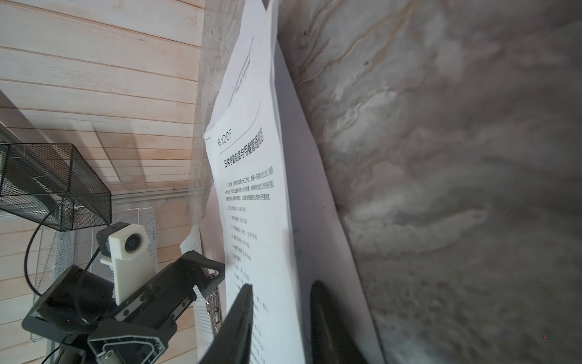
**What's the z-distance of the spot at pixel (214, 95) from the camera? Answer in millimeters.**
I'd say 272 mm.

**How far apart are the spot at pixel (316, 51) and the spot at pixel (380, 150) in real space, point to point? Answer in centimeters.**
Close to 5.1 cm.

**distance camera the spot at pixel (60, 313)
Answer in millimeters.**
The camera is 245 mm from the spot at pixel (60, 313).

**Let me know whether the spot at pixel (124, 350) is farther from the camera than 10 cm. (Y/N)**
Y

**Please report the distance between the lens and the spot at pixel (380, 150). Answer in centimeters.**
The depth is 6.5 cm.

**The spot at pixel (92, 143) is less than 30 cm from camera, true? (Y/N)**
N

